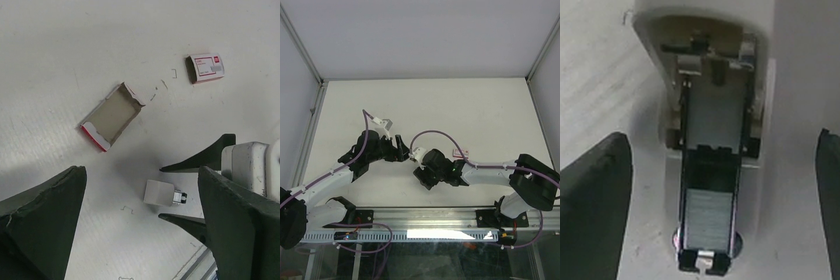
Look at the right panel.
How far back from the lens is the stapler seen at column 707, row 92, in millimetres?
I'd say 131 mm.

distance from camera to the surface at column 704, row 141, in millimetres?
137 mm.

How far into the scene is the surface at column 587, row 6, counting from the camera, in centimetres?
14.8 cm.

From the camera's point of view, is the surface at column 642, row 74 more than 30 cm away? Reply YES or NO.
NO

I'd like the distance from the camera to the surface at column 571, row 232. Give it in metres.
The camera is 0.096 m from the surface at column 571, row 232.

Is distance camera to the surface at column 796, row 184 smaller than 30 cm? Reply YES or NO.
YES

